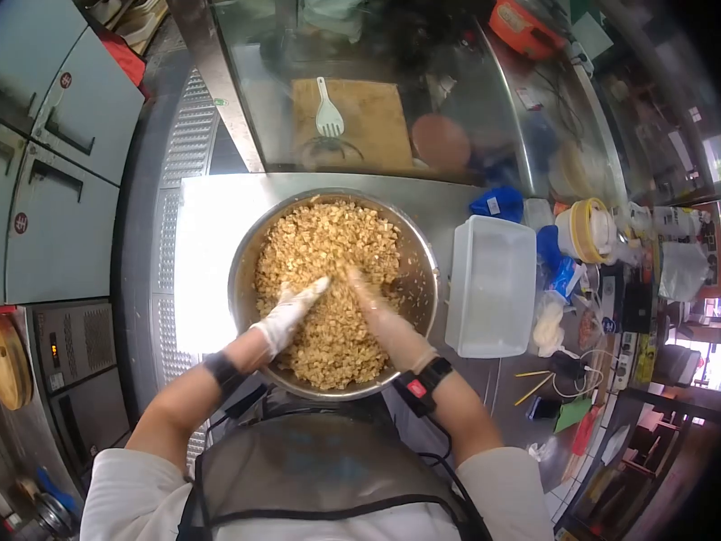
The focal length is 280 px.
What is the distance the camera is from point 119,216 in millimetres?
1056

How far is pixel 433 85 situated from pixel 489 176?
30.18 inches

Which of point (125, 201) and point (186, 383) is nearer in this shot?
point (186, 383)

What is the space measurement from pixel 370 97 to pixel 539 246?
738mm

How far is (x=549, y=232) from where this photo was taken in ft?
2.137

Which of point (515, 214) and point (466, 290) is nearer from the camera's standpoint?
point (466, 290)

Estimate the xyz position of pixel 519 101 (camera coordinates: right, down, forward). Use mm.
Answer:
(543, -545, 678)

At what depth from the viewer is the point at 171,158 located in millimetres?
1200

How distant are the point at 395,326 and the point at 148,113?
1.870 metres

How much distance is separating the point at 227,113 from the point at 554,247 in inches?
33.38

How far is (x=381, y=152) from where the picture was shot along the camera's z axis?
2.773ft

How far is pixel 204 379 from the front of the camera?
0.299 metres

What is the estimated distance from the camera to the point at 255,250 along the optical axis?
0.459 m

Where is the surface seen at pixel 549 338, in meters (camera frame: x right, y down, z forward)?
(0.534, 0.188, 0.627)

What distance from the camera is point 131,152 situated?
107.8cm

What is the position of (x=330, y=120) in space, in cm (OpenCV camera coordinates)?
(-9.1, -50.0, 82.2)

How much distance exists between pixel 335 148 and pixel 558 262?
768 millimetres

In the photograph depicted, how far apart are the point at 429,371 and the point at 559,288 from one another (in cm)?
52.5

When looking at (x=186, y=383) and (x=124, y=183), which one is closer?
(x=186, y=383)

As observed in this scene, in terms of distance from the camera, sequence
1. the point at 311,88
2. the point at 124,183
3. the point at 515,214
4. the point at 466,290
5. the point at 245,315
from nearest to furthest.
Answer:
the point at 245,315 → the point at 466,290 → the point at 515,214 → the point at 311,88 → the point at 124,183

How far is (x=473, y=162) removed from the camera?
94.8 centimetres

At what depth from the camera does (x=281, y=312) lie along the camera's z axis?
403mm

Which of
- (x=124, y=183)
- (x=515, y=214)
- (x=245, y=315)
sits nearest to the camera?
(x=245, y=315)
